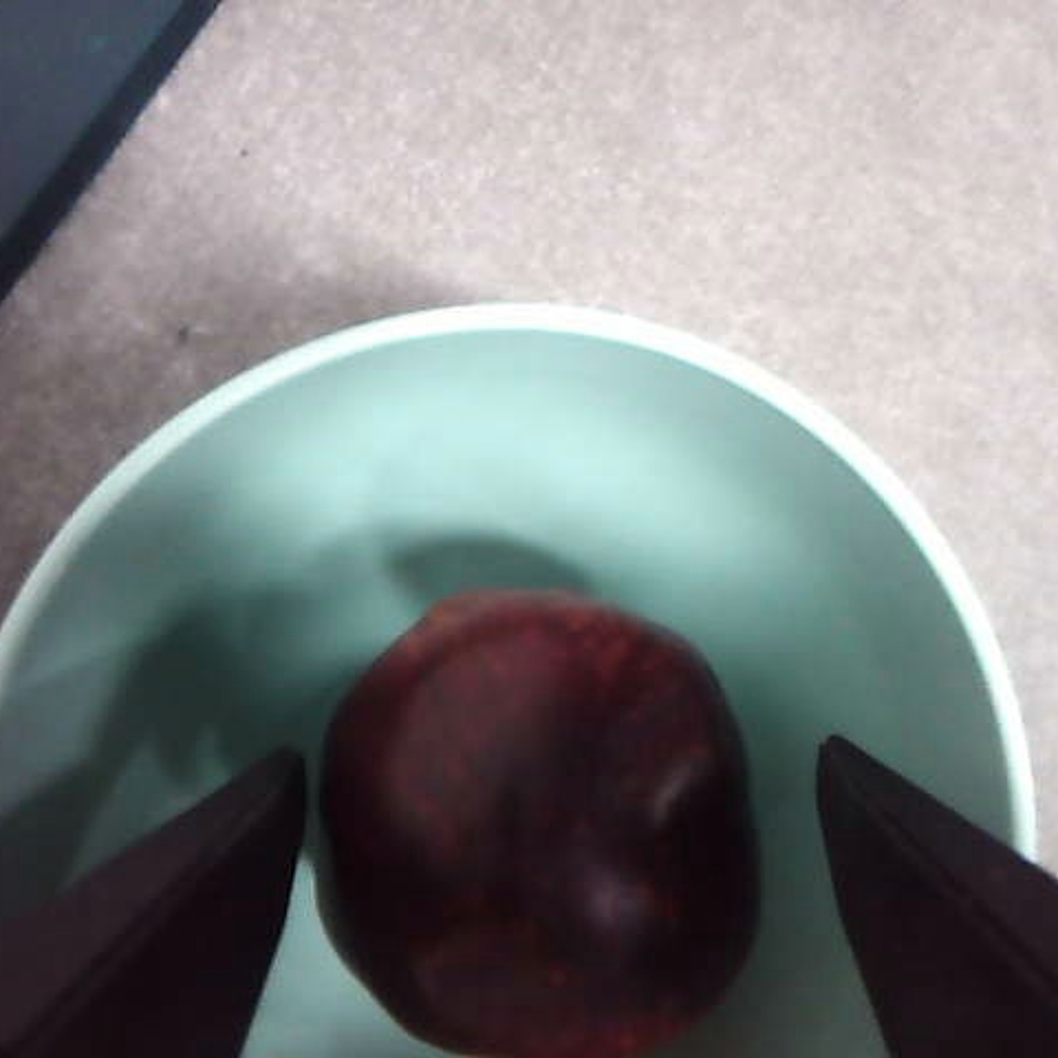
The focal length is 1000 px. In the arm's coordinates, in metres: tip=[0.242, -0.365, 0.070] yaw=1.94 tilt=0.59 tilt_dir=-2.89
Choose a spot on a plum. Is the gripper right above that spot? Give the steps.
Plum: at (538, 827)
Where the gripper would land: (573, 770)
Offset right in the picture ≈ -0.005 m
Offset up in the picture ≈ -0.005 m
Picture right, in the arm's axes = (cos(yaw), sin(yaw)) = (cos(1.94), sin(1.94)) = (-0.361, 0.933)
Picture up, in the arm's axes = (-sin(yaw), cos(yaw)) = (-0.933, -0.361)
Move = offset right × picture right + offset up × picture up = -0.005 × (-0.361, 0.933) + (-0.005) × (-0.933, -0.361) = (0.006, -0.003) m
Goal = tip + move = (0.242, -0.365) + (0.006, -0.003) = (0.248, -0.368) m
Length of the move = √(0.006² + (-0.003)²) = 0.007 m
Lined up (within 0.02 m)? 0.007 < 0.02, so yes
